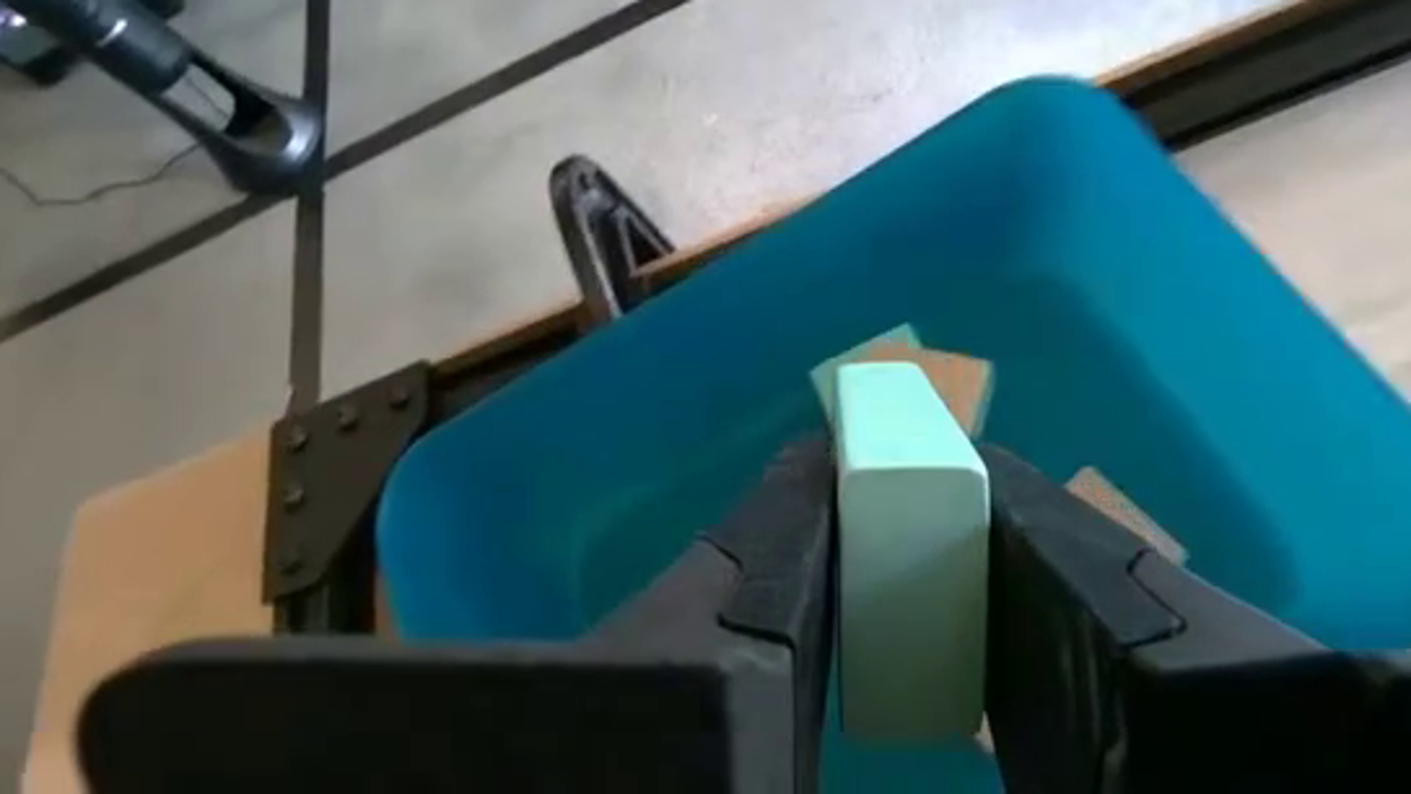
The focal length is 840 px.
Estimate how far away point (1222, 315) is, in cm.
17.1
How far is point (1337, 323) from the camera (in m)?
0.207
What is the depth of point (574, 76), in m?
1.578
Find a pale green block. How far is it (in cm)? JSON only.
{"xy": [914, 494], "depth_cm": 8.1}
